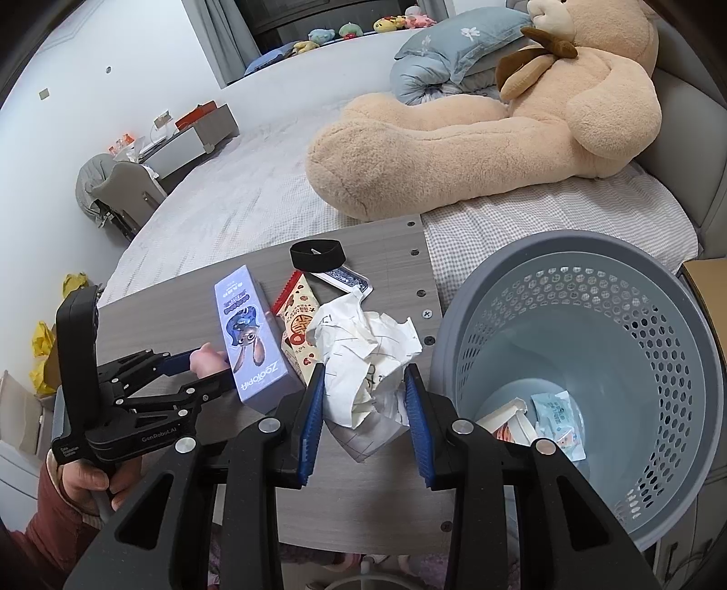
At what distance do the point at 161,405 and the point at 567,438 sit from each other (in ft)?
1.453

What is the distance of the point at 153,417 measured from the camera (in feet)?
0.444

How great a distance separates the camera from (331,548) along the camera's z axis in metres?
0.131

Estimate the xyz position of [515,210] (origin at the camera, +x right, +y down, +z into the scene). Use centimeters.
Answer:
(26.6, -17.6, 42.1)

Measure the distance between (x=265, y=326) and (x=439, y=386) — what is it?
139 mm

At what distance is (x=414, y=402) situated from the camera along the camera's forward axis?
3.78 inches

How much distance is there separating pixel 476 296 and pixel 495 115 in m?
0.641

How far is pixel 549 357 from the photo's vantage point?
30.8 centimetres

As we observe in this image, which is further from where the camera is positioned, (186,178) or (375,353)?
(186,178)

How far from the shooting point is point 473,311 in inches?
7.55

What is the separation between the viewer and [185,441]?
0.063 meters

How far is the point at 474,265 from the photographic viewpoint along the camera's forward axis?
1.269 ft

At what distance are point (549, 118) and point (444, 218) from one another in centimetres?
34.7

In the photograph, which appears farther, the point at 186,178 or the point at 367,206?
the point at 186,178

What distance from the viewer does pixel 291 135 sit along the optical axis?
1.021 metres

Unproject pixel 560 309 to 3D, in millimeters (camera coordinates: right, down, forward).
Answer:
(213, -1, 252)

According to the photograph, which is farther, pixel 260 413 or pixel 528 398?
pixel 528 398

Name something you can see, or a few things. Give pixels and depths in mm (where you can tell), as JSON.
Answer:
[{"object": "crumpled paper", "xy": [368, 354], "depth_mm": 111}, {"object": "grey perforated basket", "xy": [673, 363]}, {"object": "small pale-blue packet", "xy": [557, 409], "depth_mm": 307}, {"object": "torn carton", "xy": [509, 420], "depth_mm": 314}]
